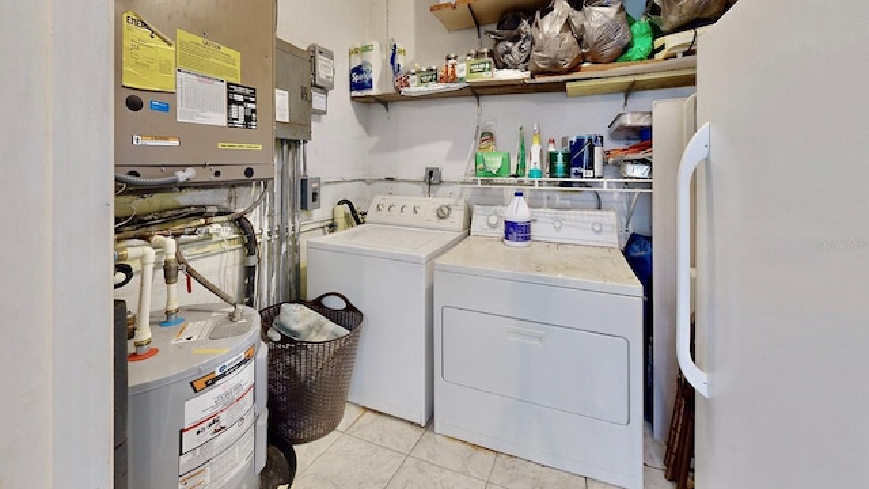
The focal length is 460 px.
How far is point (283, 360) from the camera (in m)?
1.781
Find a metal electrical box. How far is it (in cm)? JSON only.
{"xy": [292, 91], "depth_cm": 209.9}
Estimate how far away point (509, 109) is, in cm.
253.8
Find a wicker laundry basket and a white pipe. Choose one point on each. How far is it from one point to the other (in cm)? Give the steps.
Wicker laundry basket: pixel (310, 374), depth ≈ 181.6 cm
White pipe: pixel (143, 294), depth ≈ 133.0 cm
Gap across the image ≈ 51.3 cm
Depth gap = 181.6 − 133.0 = 48.6 cm
Straight-line distance = √(gap across the image² + depth gap²) = √(51.3² + 48.6²) = 70.7 cm
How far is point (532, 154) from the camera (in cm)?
236.1
